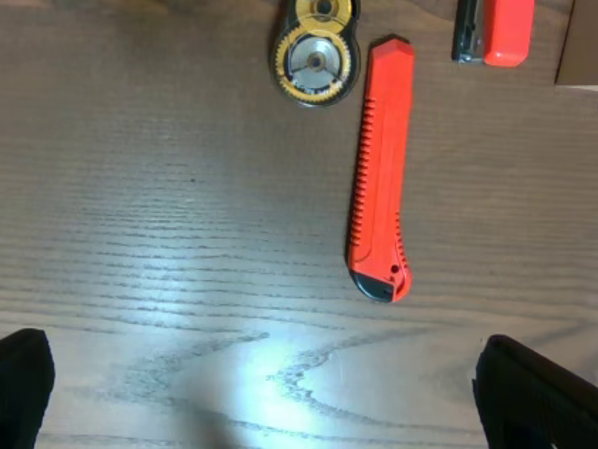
jaw tip to the stapler at 496,0 distance - 21 cm.
measured depth of the red utility knife at 377,259 - 27 cm.
left/right shift for the red utility knife at 377,259 - Right by 7 cm.
